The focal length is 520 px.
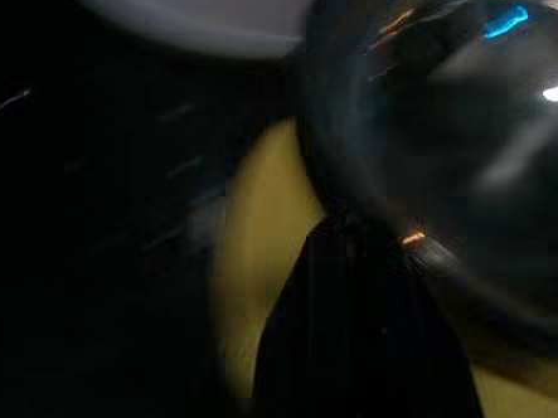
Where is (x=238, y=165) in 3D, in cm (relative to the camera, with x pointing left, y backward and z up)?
(1.7, -21.7, 1.9)

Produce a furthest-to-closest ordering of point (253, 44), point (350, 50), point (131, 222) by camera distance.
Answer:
point (253, 44)
point (131, 222)
point (350, 50)

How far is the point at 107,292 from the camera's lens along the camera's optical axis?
18.4 centimetres

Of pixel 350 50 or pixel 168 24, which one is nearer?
pixel 350 50

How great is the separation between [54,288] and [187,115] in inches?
3.59

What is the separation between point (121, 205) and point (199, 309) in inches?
2.09

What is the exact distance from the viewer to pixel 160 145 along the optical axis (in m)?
0.219

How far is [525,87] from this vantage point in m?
0.169

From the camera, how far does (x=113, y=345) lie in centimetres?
17.4

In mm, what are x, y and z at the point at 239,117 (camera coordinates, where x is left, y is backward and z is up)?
(18, -232, 42)

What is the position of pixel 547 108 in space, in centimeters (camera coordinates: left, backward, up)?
(-9.2, -16.8, 3.4)

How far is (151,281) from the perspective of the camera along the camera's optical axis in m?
0.187

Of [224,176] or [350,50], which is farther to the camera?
[224,176]

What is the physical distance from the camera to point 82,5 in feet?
0.860

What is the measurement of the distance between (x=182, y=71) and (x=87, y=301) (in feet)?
0.385

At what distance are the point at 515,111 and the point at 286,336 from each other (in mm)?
133

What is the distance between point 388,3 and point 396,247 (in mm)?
107

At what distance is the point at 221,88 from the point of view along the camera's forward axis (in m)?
0.241

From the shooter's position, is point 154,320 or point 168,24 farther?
point 168,24

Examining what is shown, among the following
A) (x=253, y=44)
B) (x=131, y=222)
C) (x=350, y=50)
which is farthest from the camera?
(x=253, y=44)

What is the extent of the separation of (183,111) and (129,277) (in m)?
0.082

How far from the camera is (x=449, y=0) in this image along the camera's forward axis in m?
0.170

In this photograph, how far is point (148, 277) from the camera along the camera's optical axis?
18.7 cm
